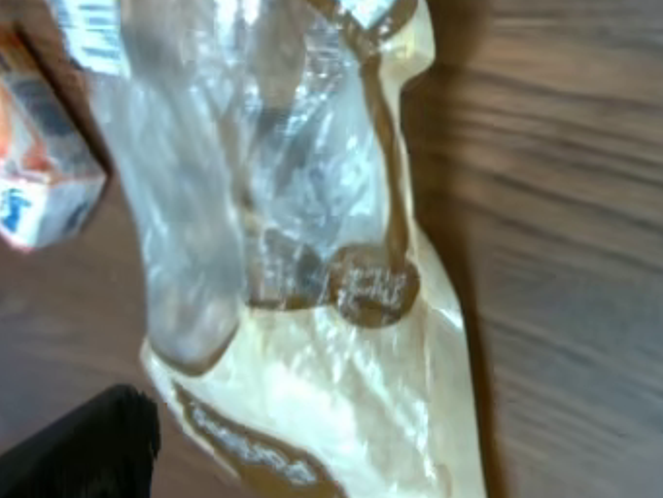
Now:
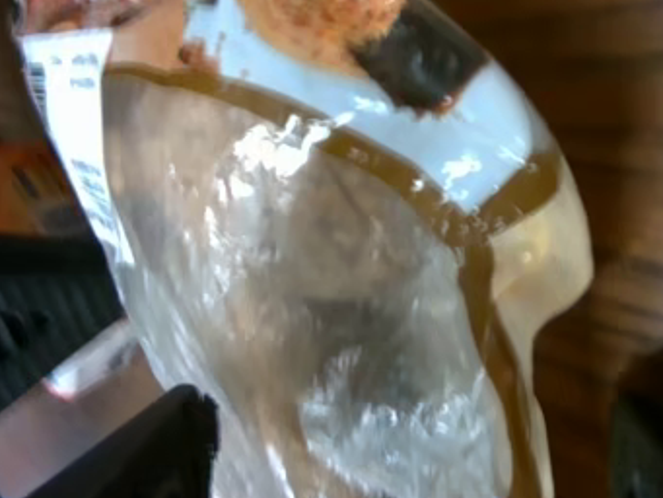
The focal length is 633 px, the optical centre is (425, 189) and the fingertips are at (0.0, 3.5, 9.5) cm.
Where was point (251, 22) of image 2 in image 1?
out of view
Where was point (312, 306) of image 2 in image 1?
[263, 95]
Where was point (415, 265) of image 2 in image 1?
[332, 64]
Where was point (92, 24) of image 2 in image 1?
out of view
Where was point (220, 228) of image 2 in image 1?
[206, 37]
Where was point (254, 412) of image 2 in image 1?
[219, 179]
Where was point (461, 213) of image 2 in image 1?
[362, 28]
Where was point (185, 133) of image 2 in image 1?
out of view
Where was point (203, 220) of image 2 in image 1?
[193, 32]
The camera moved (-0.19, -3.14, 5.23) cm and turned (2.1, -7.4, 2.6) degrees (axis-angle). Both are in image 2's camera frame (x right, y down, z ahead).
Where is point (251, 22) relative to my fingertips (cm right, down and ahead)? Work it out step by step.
Same point in image 1: out of view, so can't triangulate
Depth by eye ≈ 8.1 cm
Right of the camera = (x - centre x) · depth / focal length = (251 - 425) · 8.1 / 633 = -2.2 cm
Down from the camera = (y - centre y) · depth / focal length = (22 - 189) · 8.1 / 633 = -2.1 cm
Offset = (right, down, depth) - fingertips = (-2.2, -2.1, 8.1) - (0.0, 3.5, 9.5) = (-2.2, -5.6, -1.4) cm
Between the fingers? no
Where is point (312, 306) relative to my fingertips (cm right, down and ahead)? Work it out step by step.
Same point in image 1: (263, 95)
Lens distortion: small
Without the rotation = (263, 95) rotated by (-2.1, 7.4, -2.6) degrees = (345, 126)
Parallax in y = 126 - 306 = -180 px
Pixels from centre = 126 - 189 = -63 px
Depth = (focal length · move down - pixels from centre · move ahead) / parallax = (633 · (-3.14) - (-63) · 5.23) / (-180) = (-1987.62 - (-329.49)) / (-180) = -1658.13 / (-180) = 9.2 cm
Right of the camera = (x - centre x) · depth / focal length = (312 - 425) · 9.2 / 633 = -1.6 cm
Down from the camera = (y - centre y) · depth / focal length = (306 - 189) · 9.2 / 633 = 1.7 cm
Offset = (right, down, depth) - fingertips = (-1.6, 1.7, 9.2) - (0.0, 3.5, 9.5) = (-1.6, -1.8, -0.3) cm
Between the fingers? maybe
